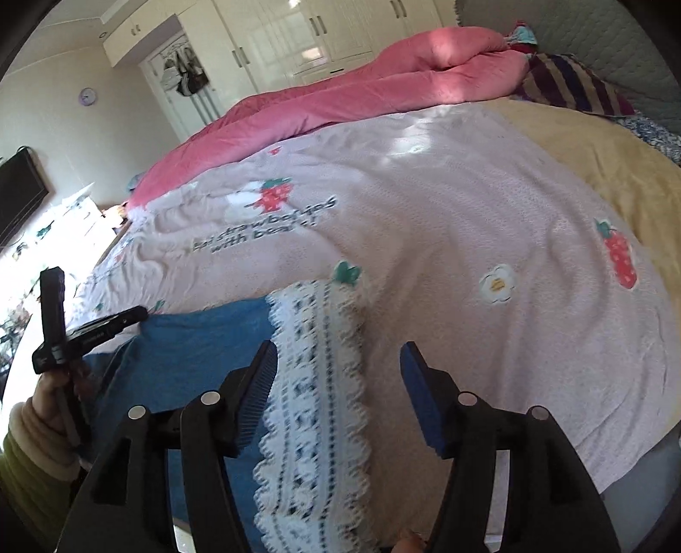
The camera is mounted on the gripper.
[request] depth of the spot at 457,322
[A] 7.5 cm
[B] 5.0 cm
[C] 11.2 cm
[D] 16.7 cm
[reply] D
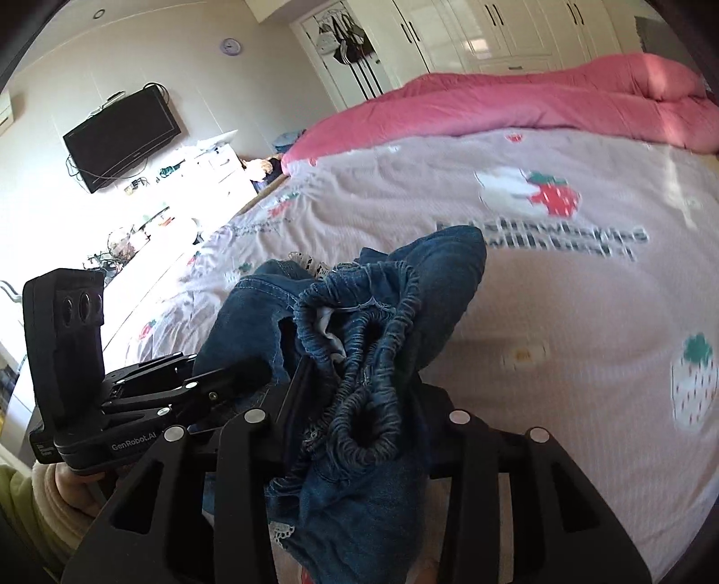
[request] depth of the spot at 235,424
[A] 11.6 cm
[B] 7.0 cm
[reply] B
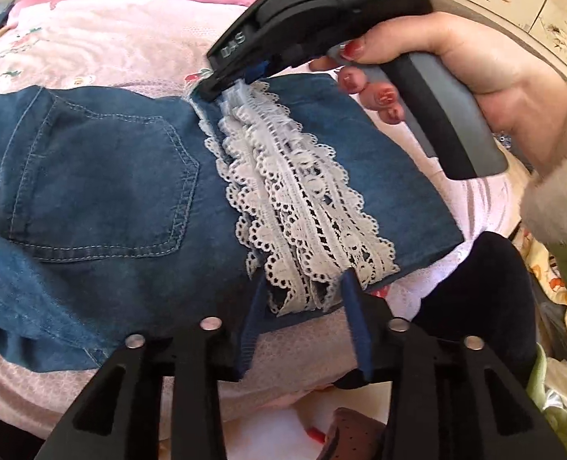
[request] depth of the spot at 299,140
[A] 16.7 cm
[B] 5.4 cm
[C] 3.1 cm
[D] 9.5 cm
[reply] A
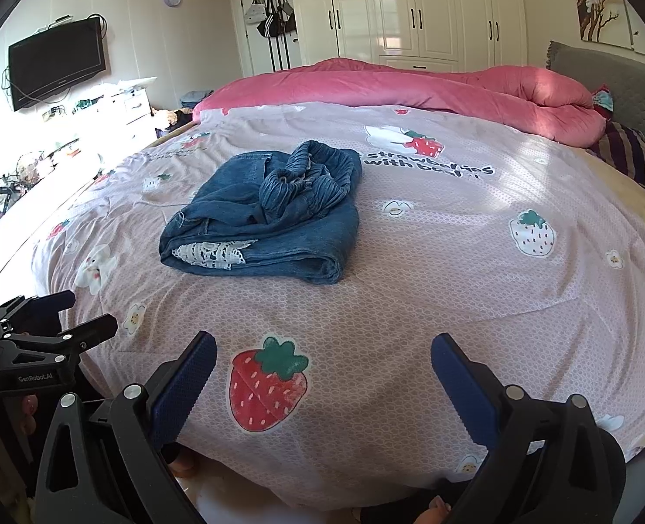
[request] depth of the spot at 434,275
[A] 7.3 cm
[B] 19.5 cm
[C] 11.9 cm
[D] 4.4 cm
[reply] B
